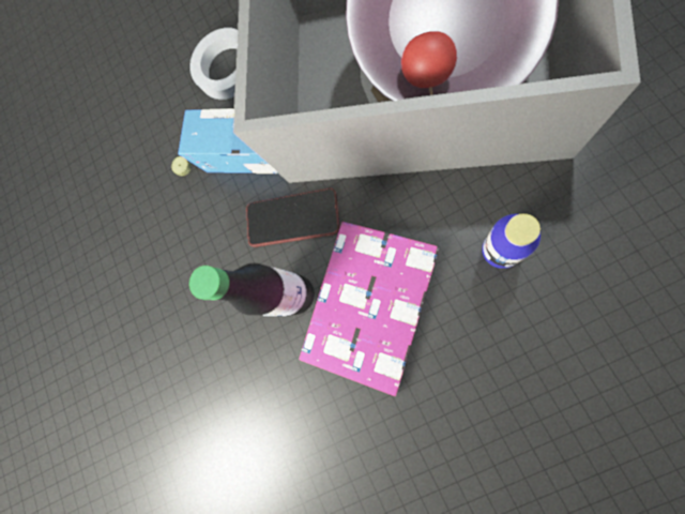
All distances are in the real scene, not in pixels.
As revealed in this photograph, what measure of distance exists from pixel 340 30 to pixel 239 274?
45.4 centimetres

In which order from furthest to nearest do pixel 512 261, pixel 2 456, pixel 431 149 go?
pixel 2 456
pixel 431 149
pixel 512 261

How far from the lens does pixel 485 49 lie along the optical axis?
1.483 feet

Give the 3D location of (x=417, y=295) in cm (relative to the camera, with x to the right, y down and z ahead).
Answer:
(10.0, 5.1, 50.3)

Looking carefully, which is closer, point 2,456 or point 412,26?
point 412,26

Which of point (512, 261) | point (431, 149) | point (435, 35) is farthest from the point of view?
point (431, 149)

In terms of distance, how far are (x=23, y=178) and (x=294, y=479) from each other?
74.6 cm

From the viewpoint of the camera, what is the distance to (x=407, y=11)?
0.46m

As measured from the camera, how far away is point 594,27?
39.3 cm

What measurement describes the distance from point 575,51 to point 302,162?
35.4 centimetres

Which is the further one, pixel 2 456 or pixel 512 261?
pixel 2 456

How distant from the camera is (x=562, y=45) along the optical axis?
0.49 metres

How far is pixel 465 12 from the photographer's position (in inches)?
17.76

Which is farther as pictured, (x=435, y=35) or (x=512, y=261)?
(x=512, y=261)

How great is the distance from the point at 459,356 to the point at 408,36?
40.5cm

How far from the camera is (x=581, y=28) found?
1.395 ft

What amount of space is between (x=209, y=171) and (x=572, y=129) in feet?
1.71

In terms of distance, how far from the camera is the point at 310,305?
555 millimetres

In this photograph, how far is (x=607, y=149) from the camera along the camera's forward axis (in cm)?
49.1

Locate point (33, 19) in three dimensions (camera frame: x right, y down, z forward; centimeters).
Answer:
(-64.3, -49.4, 78.8)

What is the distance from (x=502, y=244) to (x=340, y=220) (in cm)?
23.7

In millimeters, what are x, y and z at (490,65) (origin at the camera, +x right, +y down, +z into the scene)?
(176, -227, 450)

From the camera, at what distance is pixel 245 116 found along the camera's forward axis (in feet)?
1.42
